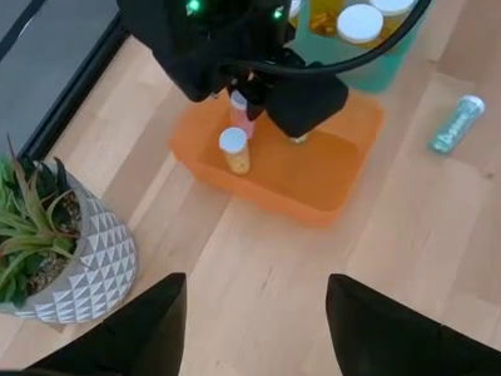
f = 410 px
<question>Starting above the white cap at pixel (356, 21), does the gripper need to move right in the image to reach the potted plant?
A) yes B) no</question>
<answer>B</answer>
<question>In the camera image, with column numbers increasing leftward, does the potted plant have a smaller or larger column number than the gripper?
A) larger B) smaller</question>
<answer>A</answer>
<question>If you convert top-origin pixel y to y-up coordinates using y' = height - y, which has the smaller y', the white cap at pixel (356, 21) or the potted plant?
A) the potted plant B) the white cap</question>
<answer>A</answer>
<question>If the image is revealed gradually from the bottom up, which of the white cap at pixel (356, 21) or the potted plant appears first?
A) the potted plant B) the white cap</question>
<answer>A</answer>
